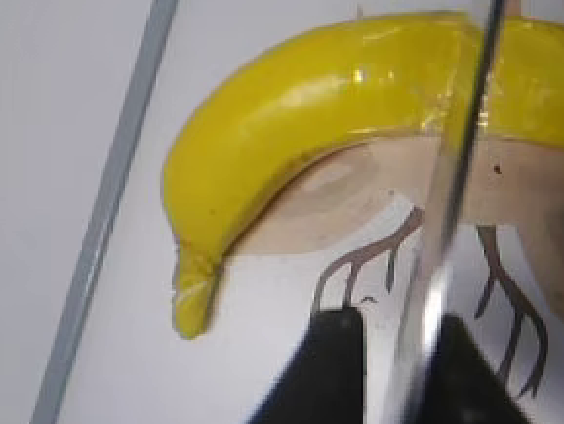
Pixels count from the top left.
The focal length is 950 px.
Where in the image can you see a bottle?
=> I can't tell, because I don't see any bottle.
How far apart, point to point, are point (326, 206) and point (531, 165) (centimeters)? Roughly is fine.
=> 6cm
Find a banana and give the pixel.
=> (322, 108)
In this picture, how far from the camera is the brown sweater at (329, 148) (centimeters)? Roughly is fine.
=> This image doesn't seem to have a brown sweater in it.
